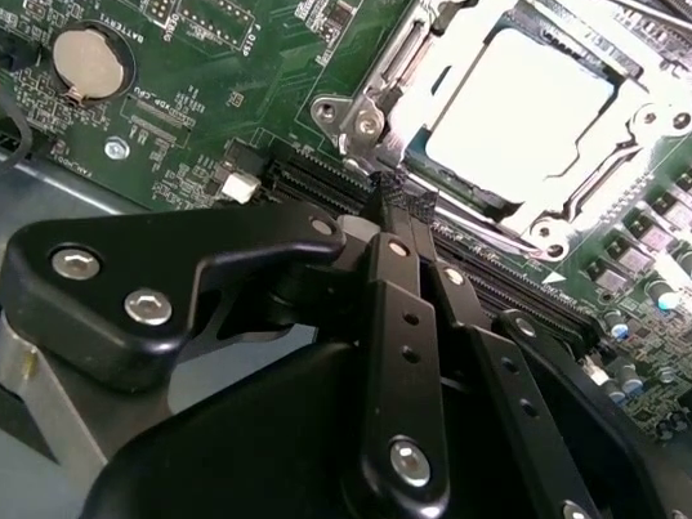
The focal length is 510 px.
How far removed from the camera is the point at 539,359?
0.106 metres

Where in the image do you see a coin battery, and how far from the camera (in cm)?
[88,62], 14.6 cm

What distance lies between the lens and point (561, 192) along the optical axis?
0.161m

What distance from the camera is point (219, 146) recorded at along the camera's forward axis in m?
0.165

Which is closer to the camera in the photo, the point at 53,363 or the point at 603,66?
the point at 53,363

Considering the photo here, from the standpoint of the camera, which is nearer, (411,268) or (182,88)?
(411,268)

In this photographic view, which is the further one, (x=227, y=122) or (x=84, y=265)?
(x=227, y=122)

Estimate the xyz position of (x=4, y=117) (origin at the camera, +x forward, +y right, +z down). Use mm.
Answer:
(160, -107, -45)

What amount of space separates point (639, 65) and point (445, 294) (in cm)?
9.4

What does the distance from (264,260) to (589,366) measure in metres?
0.146

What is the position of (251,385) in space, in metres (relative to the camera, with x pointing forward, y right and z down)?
(0.074, -0.013, 0.018)

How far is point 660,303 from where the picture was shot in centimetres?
18.1

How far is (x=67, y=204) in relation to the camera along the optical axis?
0.164m

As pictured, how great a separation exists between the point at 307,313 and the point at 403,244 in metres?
0.029

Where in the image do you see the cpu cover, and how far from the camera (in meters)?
(615, 173), 0.158 meters

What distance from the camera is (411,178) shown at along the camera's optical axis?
16.2 centimetres

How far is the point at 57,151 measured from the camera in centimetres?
16.8

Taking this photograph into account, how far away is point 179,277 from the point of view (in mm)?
80

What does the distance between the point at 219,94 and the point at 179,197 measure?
4.0 cm
